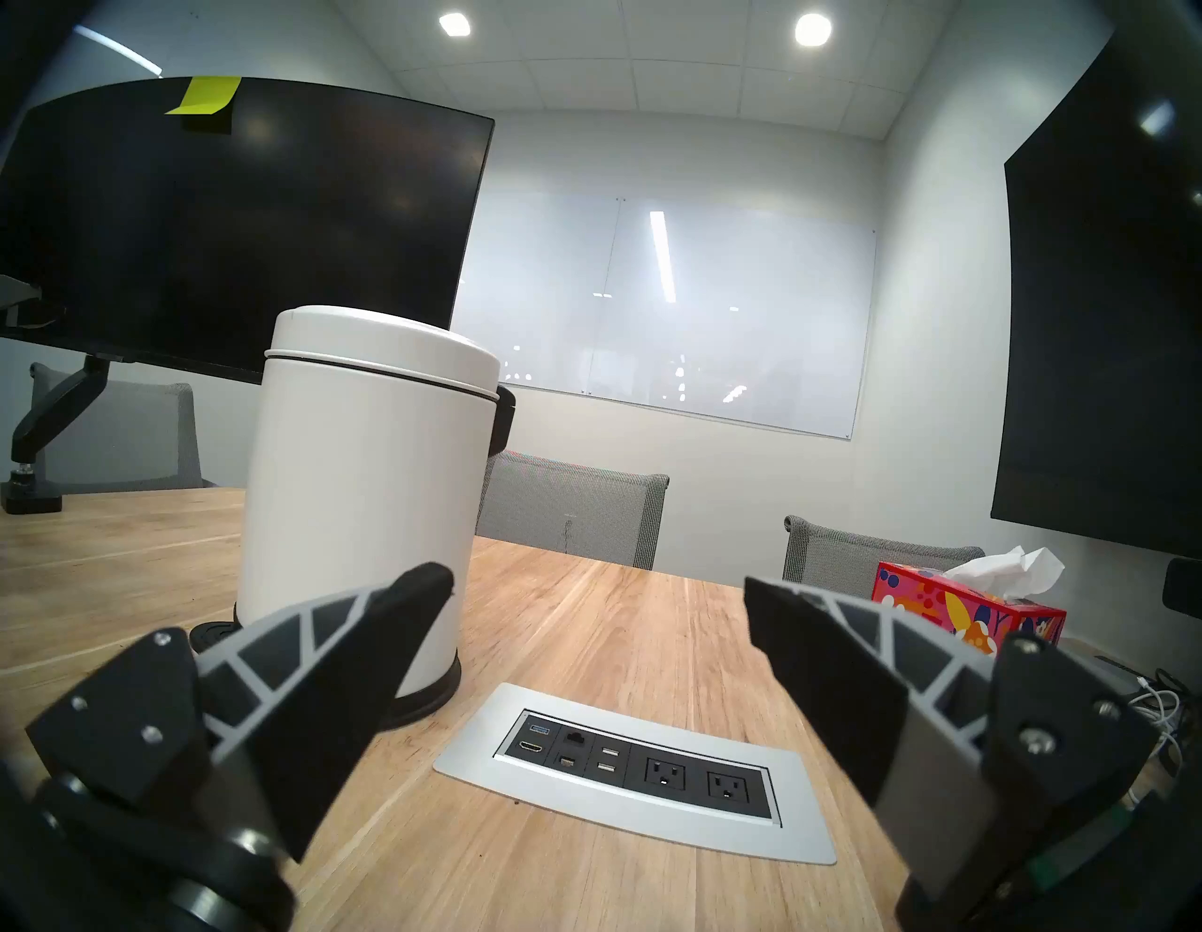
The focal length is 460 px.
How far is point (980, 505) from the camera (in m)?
1.218
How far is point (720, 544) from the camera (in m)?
2.479
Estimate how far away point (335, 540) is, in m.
0.265
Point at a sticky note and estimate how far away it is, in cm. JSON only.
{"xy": [206, 95], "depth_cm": 39.8}
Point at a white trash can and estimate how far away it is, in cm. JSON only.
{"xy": [377, 406], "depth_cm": 26.3}
